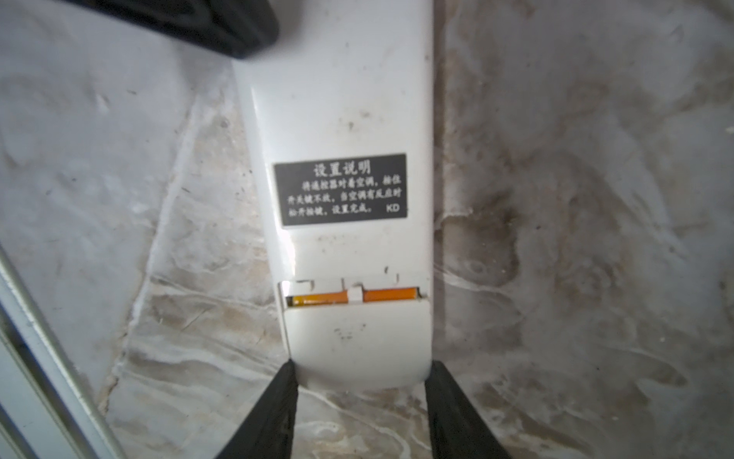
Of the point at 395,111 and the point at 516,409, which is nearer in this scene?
the point at 395,111

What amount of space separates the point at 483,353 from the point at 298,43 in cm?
12.3

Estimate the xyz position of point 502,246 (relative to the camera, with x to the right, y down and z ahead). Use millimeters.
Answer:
(51, 6, 99)

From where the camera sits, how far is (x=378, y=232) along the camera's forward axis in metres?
0.076

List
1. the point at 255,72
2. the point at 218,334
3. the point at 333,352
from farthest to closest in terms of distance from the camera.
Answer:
the point at 218,334 > the point at 333,352 > the point at 255,72

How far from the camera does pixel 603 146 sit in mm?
90

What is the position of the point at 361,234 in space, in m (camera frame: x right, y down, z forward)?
(-0.002, 0.001, 0.076)

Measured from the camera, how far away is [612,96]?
8.6 cm

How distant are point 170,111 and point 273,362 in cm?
9.8

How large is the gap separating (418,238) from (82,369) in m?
0.156

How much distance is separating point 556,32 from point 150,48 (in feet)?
0.417

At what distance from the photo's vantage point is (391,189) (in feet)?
0.240

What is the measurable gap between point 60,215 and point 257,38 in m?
0.102

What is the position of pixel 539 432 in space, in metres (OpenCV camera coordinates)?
(0.080, 0.088, 0.122)

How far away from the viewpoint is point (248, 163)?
9.0 centimetres

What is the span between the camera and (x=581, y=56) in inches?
3.25

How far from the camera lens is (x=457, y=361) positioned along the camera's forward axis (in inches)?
4.40

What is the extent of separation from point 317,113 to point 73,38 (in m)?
0.085

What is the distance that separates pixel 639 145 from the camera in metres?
0.090

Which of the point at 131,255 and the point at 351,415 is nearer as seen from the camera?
the point at 131,255

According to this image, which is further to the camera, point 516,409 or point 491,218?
point 516,409

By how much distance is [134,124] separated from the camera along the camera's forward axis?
0.087 metres

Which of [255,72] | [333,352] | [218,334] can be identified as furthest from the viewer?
[218,334]
